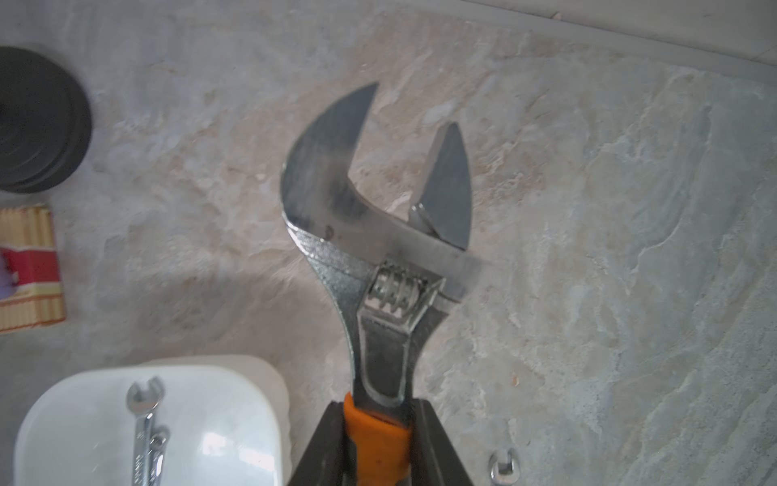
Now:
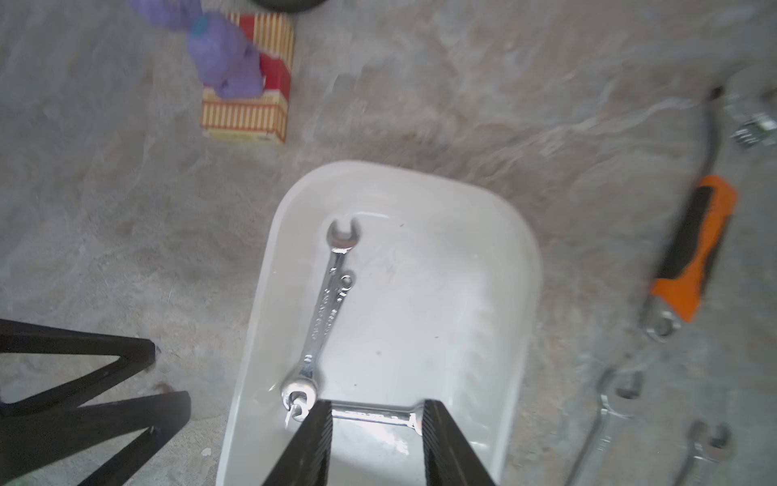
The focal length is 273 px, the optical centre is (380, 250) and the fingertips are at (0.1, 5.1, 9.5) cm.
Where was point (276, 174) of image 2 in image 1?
[66, 352]
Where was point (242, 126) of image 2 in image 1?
[1, 327]
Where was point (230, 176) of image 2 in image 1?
[16, 368]
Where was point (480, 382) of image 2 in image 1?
out of view
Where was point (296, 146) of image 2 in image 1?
[79, 319]
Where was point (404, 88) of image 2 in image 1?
[174, 237]
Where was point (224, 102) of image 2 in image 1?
out of view
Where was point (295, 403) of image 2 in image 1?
out of view
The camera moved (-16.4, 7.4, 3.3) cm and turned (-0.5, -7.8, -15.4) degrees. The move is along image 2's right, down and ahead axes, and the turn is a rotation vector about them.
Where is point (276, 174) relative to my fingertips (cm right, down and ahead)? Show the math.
In image 1: (66, 352)
Lens distortion: small
Corrected for the turn = (66, 352) rotated by (0.5, 7.8, 15.4) degrees = (129, 265)
Disparity in x = 129 - 276 = -147 px
Pixels from centre = 129 - 380 = -251 px
Depth = (focal length * move right - pixels from centre * move ahead) / disparity = (273 * (-16.4) - (-251) * 3.3) / (-147) = (-4477.2 - (-828.3)) / (-147) = -3648.9 / (-147) = 24.8 cm
Right of the camera: about -9.5 cm
Down from the camera: about -6.4 cm
From the fingertips = (right, down, depth) - fingertips = (-9.5, -6.4, 24.8) - (0.1, 5.1, 9.5) = (-9.6, -11.5, 15.3) cm
Between the fingers? no
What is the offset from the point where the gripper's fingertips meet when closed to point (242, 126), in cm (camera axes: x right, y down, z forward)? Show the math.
In image 1: (1, 327)
Lens distortion: small
Corrected for the turn = (1, 327) rotated by (0.5, 7.8, 15.4) degrees = (88, 230)
Disparity in x = 88 - 242 = -154 px
Pixels from centre = 88 - 380 = -292 px
Depth = (focal length * move right - pixels from centre * move ahead) / disparity = (273 * (-16.4) - (-292) * 3.3) / (-154) = (-4477.2 - (-963.6)) / (-154) = -3513.6 / (-154) = 22.8 cm
Right of the camera: about -11.5 cm
Down from the camera: about -9.8 cm
From the fingertips = (right, down, depth) - fingertips = (-11.5, -9.8, 22.8) - (0.1, 5.1, 9.5) = (-11.6, -14.9, 13.3) cm
Between the fingers? no
